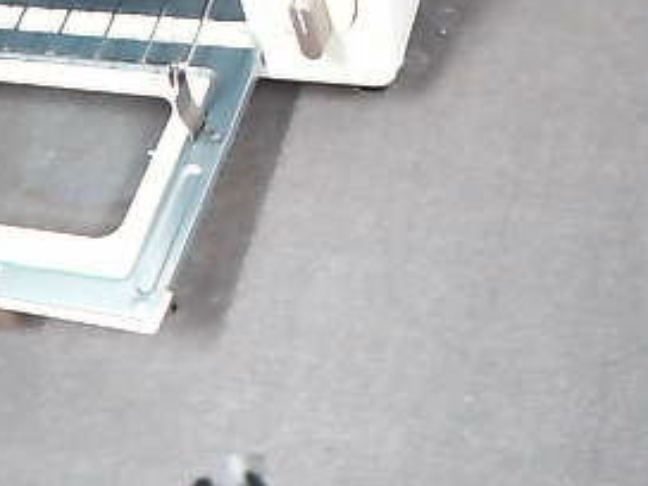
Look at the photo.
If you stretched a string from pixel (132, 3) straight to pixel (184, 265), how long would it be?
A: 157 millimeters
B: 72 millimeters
A
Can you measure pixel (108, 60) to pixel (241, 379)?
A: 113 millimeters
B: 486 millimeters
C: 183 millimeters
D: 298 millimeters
C
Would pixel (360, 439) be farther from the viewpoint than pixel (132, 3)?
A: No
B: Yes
A
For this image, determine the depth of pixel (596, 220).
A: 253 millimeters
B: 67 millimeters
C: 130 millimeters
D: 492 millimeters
D
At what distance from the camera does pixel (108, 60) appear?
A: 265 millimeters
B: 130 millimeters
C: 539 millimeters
C
